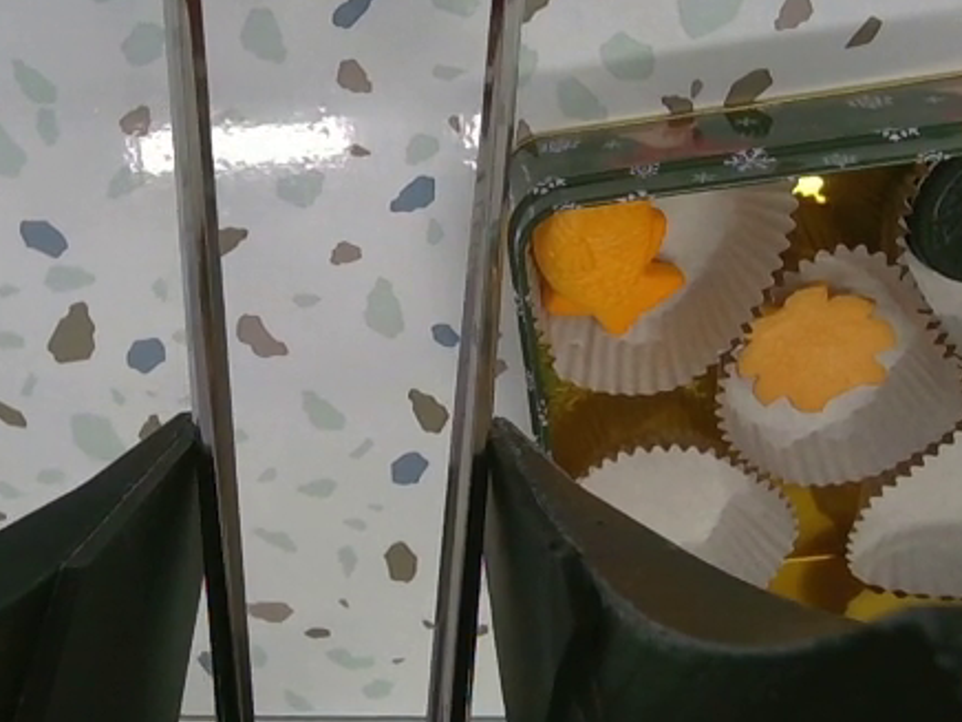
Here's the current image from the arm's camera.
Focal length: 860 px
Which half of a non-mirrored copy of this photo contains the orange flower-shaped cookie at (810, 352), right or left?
right
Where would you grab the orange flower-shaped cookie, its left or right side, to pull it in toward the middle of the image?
left
